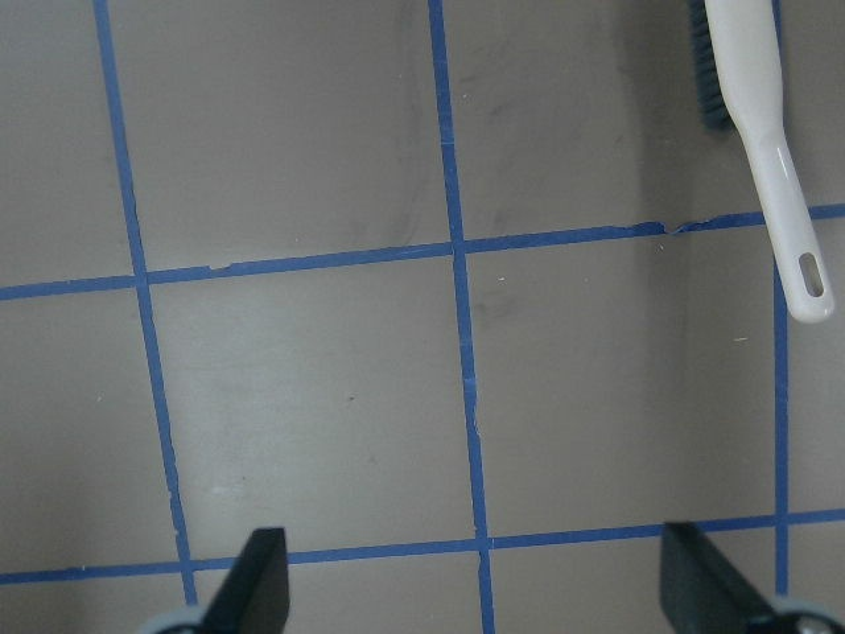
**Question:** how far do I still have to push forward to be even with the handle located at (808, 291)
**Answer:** 21.8 cm

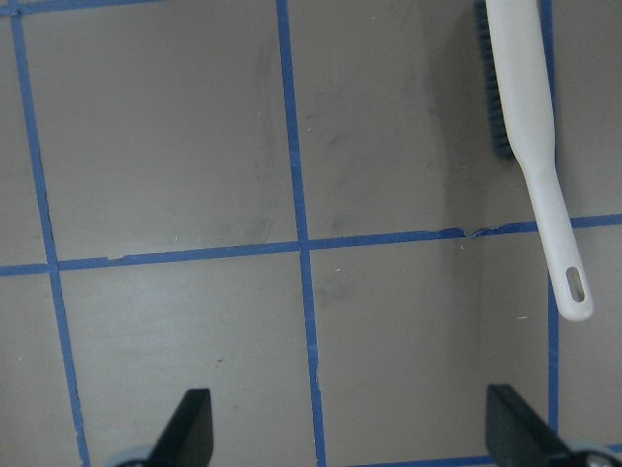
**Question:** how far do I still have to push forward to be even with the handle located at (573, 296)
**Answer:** 19.0 cm

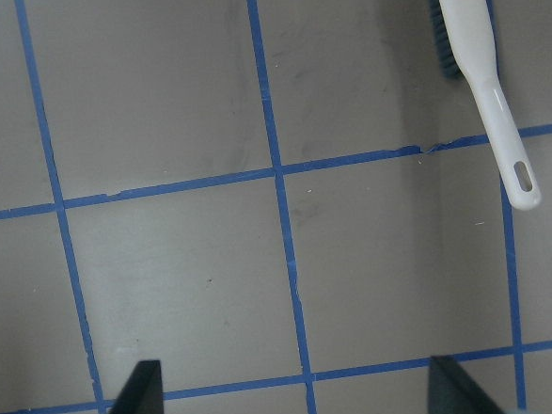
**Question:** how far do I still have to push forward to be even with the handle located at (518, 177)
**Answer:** 22.8 cm

